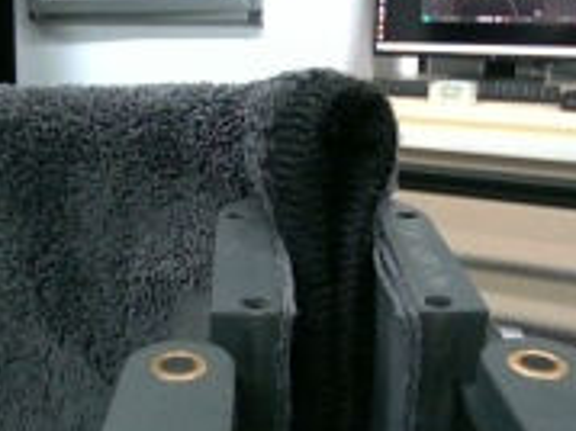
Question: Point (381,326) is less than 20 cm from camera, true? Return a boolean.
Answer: True

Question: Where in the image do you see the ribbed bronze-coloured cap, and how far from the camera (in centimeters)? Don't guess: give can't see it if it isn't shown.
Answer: can't see it

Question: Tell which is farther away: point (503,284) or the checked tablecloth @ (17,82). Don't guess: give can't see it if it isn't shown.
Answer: can't see it

